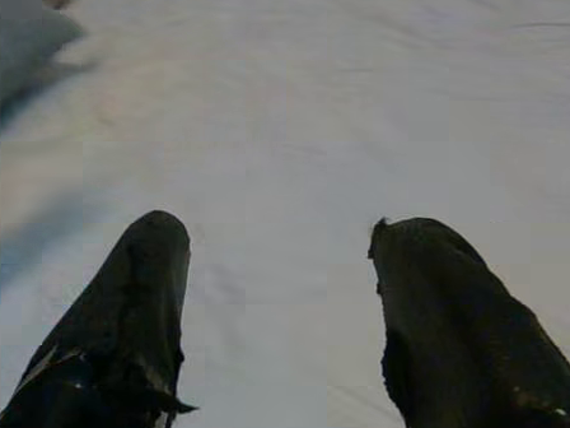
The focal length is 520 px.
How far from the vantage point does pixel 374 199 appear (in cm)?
36.3

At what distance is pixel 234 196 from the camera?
37.4cm

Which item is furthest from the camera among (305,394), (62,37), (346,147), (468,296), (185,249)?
(62,37)

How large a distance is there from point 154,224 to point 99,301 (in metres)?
0.026

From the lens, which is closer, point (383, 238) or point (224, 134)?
point (383, 238)

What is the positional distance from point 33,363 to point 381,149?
364 millimetres

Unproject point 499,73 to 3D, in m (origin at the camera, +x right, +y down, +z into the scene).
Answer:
(0.192, -0.127, 0.471)

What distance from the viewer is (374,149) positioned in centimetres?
40.5

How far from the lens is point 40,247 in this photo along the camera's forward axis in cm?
34.5

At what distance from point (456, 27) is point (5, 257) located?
1.583 ft

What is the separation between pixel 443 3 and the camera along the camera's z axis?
594 millimetres

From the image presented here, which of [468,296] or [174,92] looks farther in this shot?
[174,92]

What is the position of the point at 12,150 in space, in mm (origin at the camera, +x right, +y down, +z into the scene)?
(-243, -56, 435)

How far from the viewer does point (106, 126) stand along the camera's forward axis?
1.499 ft

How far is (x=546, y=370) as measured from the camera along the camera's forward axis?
2.49 inches

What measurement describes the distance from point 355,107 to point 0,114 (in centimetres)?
34.4

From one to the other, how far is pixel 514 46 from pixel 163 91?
1.128ft

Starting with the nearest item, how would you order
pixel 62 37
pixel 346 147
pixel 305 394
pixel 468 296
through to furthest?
pixel 468 296 → pixel 305 394 → pixel 346 147 → pixel 62 37

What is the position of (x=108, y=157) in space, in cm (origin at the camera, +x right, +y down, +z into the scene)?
(-14.9, -4.7, 42.0)

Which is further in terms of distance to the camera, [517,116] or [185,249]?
[517,116]

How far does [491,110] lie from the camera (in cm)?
43.1

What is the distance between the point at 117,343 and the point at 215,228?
29.0 cm

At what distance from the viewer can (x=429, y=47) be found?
520 mm
